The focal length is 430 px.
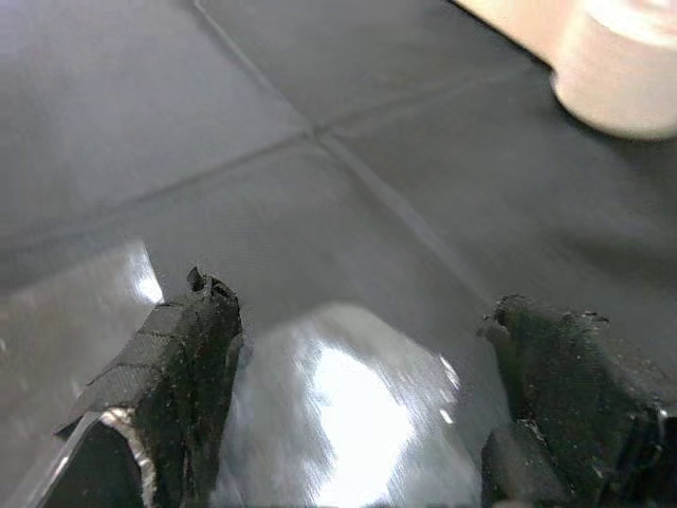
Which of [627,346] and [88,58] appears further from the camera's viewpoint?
[88,58]

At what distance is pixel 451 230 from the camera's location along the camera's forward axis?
161mm

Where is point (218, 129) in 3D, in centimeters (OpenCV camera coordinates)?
(-5.7, -5.9, 20.4)

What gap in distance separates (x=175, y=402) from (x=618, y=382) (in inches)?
2.70

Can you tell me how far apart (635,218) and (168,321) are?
171mm

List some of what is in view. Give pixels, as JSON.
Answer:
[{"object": "clear plastic bag", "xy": [339, 423]}]

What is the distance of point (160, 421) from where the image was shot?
6.4cm

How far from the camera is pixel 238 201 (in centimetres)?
17.3

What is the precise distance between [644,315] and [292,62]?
0.206 meters

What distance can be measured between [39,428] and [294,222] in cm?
9.9

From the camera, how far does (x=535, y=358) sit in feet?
0.286

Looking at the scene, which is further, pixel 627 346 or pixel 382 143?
pixel 382 143

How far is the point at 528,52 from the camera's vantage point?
0.241 meters

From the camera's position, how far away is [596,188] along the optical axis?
17.5 centimetres

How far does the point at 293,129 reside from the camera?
0.668 feet

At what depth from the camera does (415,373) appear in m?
0.112

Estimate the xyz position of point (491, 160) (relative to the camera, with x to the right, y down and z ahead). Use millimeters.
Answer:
(66, -41, 188)

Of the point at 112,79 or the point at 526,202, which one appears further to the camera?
the point at 112,79
